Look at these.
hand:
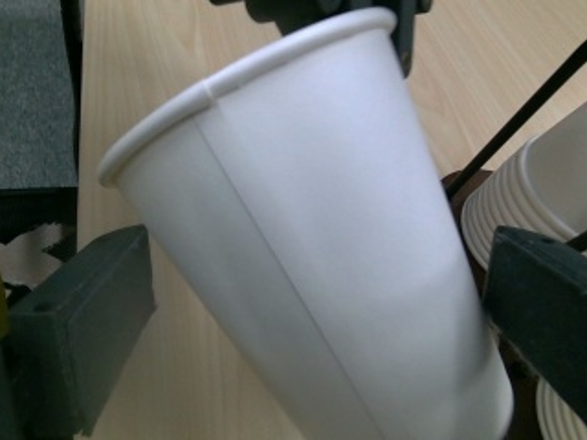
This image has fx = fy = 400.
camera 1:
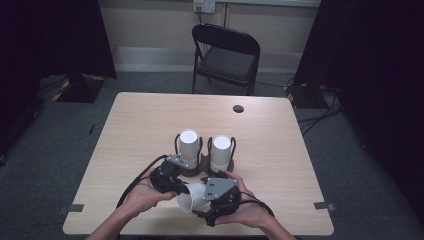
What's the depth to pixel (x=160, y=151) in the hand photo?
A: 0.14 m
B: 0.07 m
B: 0.07 m

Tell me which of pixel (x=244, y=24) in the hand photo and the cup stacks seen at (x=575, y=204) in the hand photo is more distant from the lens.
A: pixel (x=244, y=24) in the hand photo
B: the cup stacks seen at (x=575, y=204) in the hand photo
A: pixel (x=244, y=24) in the hand photo

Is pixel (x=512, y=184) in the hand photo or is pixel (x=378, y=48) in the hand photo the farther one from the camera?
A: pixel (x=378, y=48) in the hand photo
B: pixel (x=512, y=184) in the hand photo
B: pixel (x=512, y=184) in the hand photo

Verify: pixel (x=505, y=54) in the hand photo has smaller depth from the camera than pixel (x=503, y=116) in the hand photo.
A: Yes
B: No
B: No

